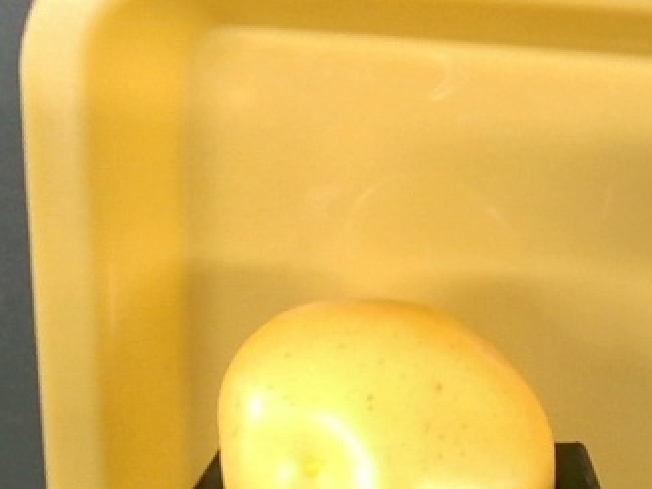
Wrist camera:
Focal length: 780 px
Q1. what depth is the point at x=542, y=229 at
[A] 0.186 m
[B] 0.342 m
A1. [A]

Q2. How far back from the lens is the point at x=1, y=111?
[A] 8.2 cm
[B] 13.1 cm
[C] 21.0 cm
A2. [C]

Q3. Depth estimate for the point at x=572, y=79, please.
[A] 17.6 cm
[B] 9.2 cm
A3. [A]

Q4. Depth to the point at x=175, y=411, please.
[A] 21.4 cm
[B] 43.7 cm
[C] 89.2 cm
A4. [A]

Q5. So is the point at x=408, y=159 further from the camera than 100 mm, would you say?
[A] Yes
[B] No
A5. [A]

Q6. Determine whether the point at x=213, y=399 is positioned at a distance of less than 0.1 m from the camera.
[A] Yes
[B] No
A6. [B]

